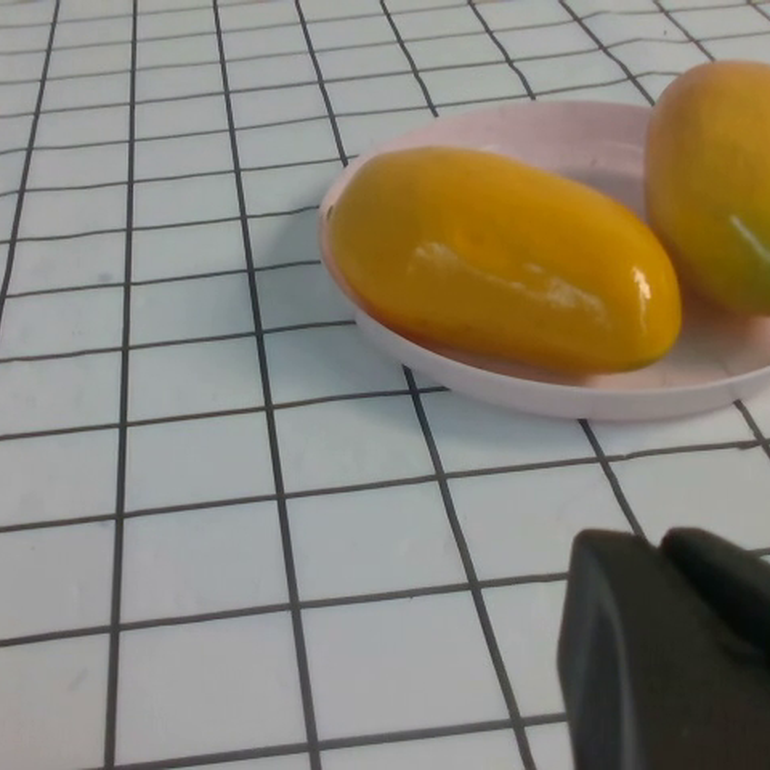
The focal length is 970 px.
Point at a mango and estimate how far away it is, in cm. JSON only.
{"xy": [475, 252], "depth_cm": 29.1}
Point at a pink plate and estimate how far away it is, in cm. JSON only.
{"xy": [724, 360], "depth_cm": 31.1}
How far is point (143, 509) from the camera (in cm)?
28.7
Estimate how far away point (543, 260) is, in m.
0.285
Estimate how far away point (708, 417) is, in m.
0.296
